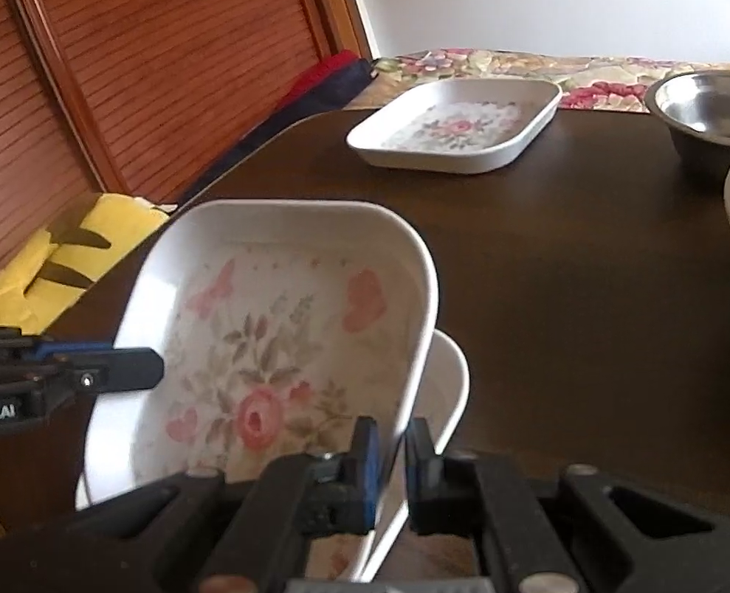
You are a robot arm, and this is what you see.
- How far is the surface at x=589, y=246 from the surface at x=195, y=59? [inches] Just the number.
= 37.6
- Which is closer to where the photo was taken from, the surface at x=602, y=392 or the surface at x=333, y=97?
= surface at x=602, y=392
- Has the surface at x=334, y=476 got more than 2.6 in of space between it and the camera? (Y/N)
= Y.
